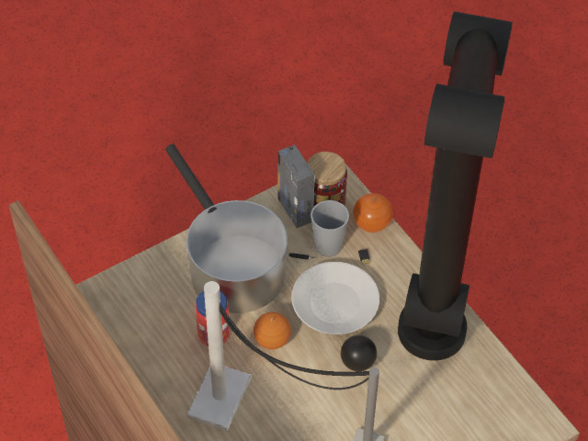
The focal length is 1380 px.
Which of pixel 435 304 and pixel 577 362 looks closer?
pixel 435 304

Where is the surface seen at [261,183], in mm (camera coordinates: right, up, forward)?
(-97, 111, 4123)

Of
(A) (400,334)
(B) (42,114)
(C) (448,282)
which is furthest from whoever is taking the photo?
(B) (42,114)

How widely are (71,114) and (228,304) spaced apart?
5.851 ft

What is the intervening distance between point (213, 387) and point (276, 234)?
375 millimetres

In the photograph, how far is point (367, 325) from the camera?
2.753m

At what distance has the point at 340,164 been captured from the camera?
2.852 metres

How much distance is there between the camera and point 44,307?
2697mm

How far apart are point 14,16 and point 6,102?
0.378m

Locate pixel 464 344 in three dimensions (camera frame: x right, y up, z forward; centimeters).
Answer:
(33.6, -24.5, 272.7)

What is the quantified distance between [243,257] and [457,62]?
0.682 m

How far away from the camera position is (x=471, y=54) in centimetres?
241.8

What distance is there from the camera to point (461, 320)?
261.1 cm

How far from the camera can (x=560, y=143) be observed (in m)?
4.225

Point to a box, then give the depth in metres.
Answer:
(295, 186), 2.798 metres

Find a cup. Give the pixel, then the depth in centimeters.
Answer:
(329, 227), 286.3 centimeters

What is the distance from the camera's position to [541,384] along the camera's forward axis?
12.164 ft

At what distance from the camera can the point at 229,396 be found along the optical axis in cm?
263.6

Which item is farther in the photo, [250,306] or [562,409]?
[562,409]
